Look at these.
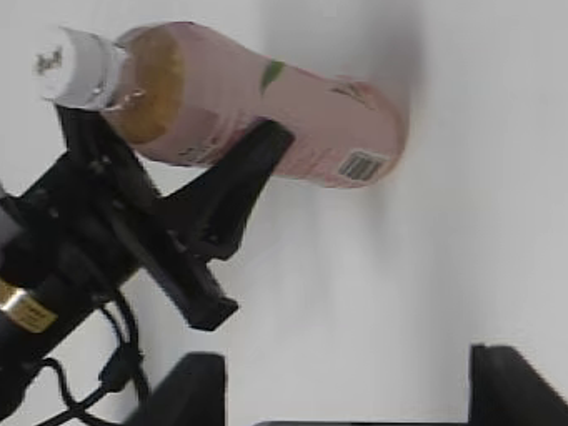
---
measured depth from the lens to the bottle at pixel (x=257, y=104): 38.6 centimetres
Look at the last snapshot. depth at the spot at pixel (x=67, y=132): 41.7 centimetres
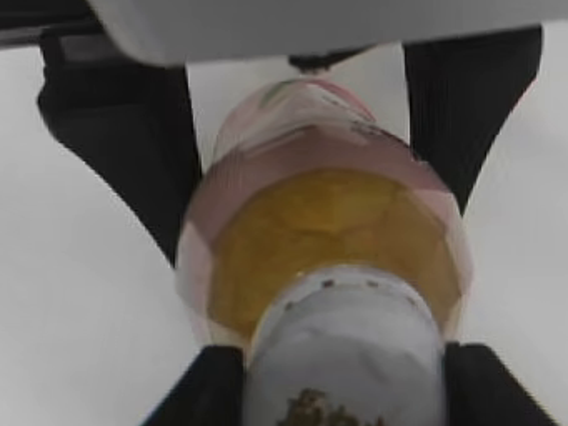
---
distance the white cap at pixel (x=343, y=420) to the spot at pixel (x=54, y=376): 23.6 centimetres
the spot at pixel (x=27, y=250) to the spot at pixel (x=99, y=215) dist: 2.8 centimetres
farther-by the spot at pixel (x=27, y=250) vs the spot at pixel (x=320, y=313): 21.2 centimetres
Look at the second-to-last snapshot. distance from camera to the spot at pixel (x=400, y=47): 48.8 centimetres
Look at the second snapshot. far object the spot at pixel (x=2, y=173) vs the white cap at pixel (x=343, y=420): the spot at pixel (x=2, y=173)
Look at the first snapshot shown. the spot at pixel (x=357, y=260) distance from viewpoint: 50.7 centimetres
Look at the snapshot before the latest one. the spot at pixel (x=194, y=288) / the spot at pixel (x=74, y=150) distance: 8.9 centimetres
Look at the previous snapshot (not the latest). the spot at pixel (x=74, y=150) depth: 40.9 centimetres
